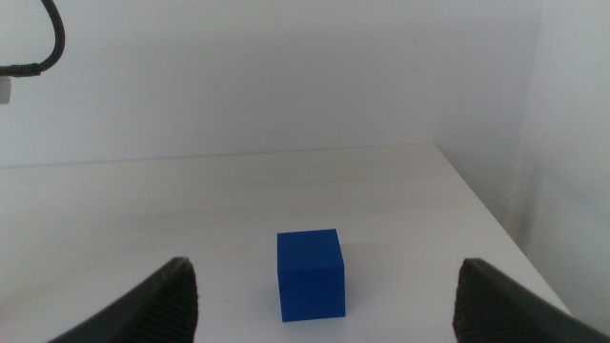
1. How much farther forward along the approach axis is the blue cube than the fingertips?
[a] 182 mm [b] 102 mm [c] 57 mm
a
